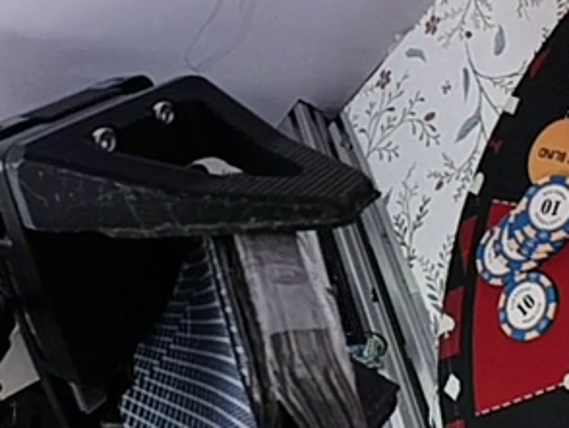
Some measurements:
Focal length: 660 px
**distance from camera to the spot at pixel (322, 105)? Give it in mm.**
About 663 millimeters

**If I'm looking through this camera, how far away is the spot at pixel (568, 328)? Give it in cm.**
About 33.2 centimeters

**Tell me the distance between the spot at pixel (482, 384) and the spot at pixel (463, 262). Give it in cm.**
About 8.2 centimeters

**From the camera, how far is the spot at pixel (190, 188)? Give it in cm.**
About 13.5 centimeters

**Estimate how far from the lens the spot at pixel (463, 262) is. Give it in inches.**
About 16.2 inches

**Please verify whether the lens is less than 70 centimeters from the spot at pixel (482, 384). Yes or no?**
Yes

